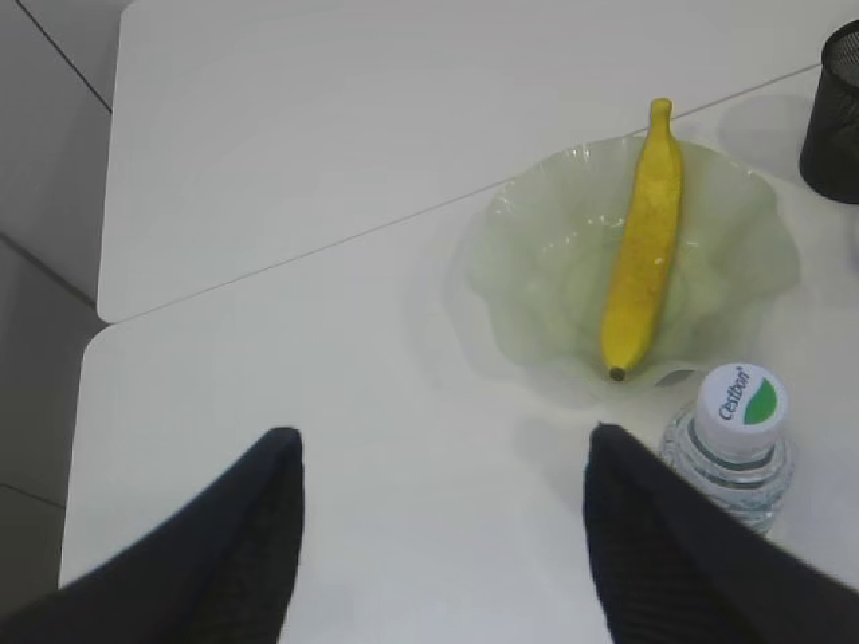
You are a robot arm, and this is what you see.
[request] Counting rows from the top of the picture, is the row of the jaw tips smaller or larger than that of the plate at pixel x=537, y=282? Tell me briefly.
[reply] The row number is larger for the jaw tips.
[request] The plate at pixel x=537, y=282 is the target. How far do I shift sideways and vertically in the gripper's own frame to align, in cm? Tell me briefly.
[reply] Move 7.9 centimetres right and 10.0 centimetres down.
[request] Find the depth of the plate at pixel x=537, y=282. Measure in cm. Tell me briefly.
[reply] I'd say 51.7 centimetres.
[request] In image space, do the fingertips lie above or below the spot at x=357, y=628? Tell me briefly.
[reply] In the shot, the fingertips are above the spot at x=357, y=628.
